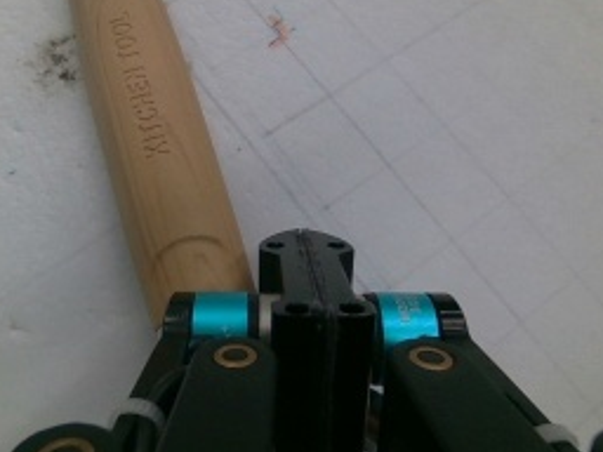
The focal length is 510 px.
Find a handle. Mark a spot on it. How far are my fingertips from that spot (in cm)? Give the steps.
Where the fingertips would meet: at (295, 283), depth ≈ 11.4 cm
Handle: at (158, 144), depth ≈ 11.8 cm
Forward = object depth − fingertip depth = 11.8 − 11.4 = 0.4 cm
Right of the fingertips ≈ -3.1 cm
Down from the fingertips ≈ -3.2 cm
Straight-line distance = √(forward² + right² + down²) = √(0.4² + (-3.1)² + (-3.2)²) = 4.5 cm
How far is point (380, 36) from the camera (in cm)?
14.2
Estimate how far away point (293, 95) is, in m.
0.135
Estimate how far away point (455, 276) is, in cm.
12.2
